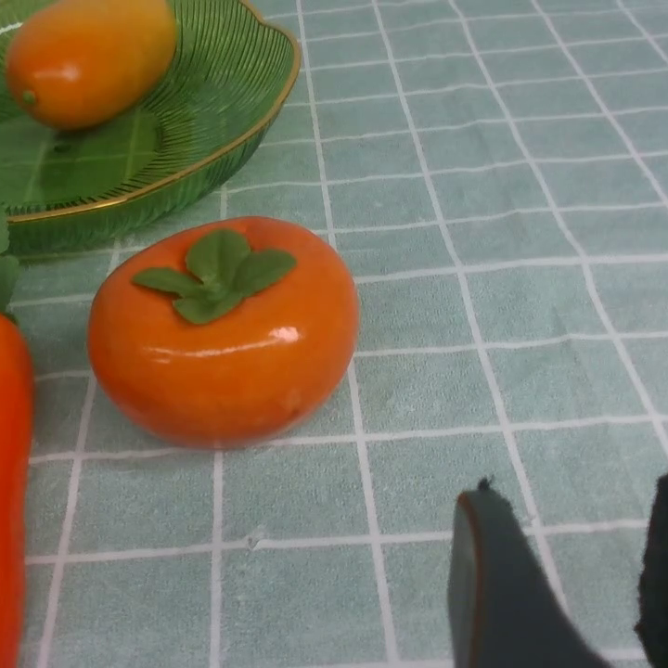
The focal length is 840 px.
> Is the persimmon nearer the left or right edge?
left
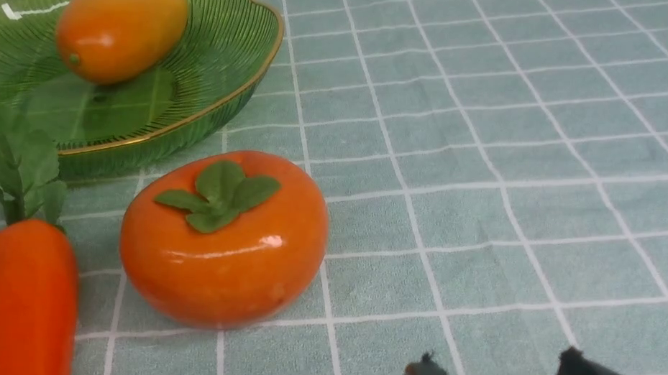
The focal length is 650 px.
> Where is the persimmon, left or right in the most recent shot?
left
